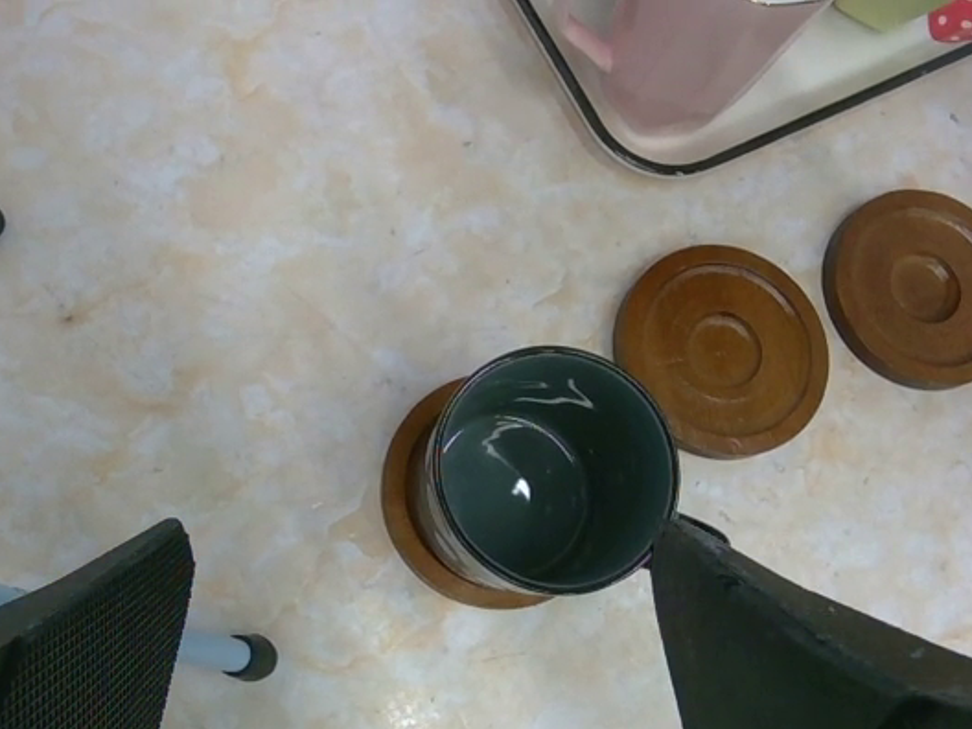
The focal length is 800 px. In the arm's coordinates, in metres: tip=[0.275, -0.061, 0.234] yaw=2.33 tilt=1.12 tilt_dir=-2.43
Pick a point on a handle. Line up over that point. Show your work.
Handle: at (582, 37)
Going straight down, the gripper lands at: (376, 600)
Gap right in the picture ≈ 0.091 m
Gap up in the picture ≈ 0.254 m
Picture right, in the arm's axes = (cos(yaw), sin(yaw)) = (cos(2.33), sin(2.33)) = (-0.688, 0.725)
Picture up, in the arm's axes = (-sin(yaw), cos(yaw)) = (-0.725, -0.688)
Move = gap right × picture right + gap up × picture up = 0.091 × (-0.688, 0.725) + 0.254 × (-0.725, -0.688) = (-0.247, -0.109) m
Goal = tip + move = (0.275, -0.061) + (-0.247, -0.109) = (0.028, -0.170) m
Distance to move = √((-0.247)² + (-0.109)²) = 0.270 m
Lined up already (within 0.02 m)? 0.270 ≥ 0.02, so no
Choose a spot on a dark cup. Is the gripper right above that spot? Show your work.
Dark cup: at (545, 492)
Going straight down, the gripper lands at: (376, 600)
Gap right in the picture ≈ 0.078 m
Gap up in the picture ≈ 0.049 m
Picture right, in the arm's axes = (cos(yaw), sin(yaw)) = (cos(2.33), sin(2.33)) = (-0.688, 0.725)
Picture up, in the arm's axes = (-sin(yaw), cos(yaw)) = (-0.725, -0.688)
Move = gap right × picture right + gap up × picture up = 0.078 × (-0.688, 0.725) + 0.049 × (-0.725, -0.688) = (-0.089, 0.023) m
Goal = tip + move = (0.275, -0.061) + (-0.089, 0.023) = (0.186, -0.038) m
Distance to move = √((-0.089)² + 0.023²) = 0.092 m
Lined up (within 0.02 m)? 0.092 ≥ 0.02, so no
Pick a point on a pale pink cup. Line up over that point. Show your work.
Pale pink cup: at (685, 50)
Going straight down, the gripper lands at: (376, 600)
Gap right in the picture ≈ 0.131 m
Gap up in the picture ≈ 0.234 m
Picture right, in the arm's axes = (cos(yaw), sin(yaw)) = (cos(2.33), sin(2.33)) = (-0.688, 0.725)
Picture up, in the arm's axes = (-sin(yaw), cos(yaw)) = (-0.725, -0.688)
Move = gap right × picture right + gap up × picture up = 0.131 × (-0.688, 0.725) + 0.234 × (-0.725, -0.688) = (-0.260, -0.066) m
Goal = tip + move = (0.275, -0.061) + (-0.260, -0.066) = (0.015, -0.127) m
Distance to move = √((-0.260)² + (-0.066)²) = 0.268 m
Lined up already (within 0.02 m)? 0.268 ≥ 0.02, so no
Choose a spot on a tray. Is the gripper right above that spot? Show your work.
Tray: at (847, 61)
Going straight down, the gripper lands at: (376, 600)
Gap right in the picture ≈ 0.264 m
Gap up in the picture ≈ 0.300 m
Picture right, in the arm's axes = (cos(yaw), sin(yaw)) = (cos(2.33), sin(2.33)) = (-0.688, 0.725)
Picture up, in the arm's axes = (-sin(yaw), cos(yaw)) = (-0.725, -0.688)
Move = gap right × picture right + gap up × picture up = 0.264 × (-0.688, 0.725) + 0.300 × (-0.725, -0.688) = (-0.399, -0.015) m
Goal = tip + move = (0.275, -0.061) + (-0.399, -0.015) = (-0.124, -0.076) m
Distance to move = √((-0.399)² + (-0.015)²) = 0.399 m
Lined up (within 0.02 m)? 0.399 ≥ 0.02, so no
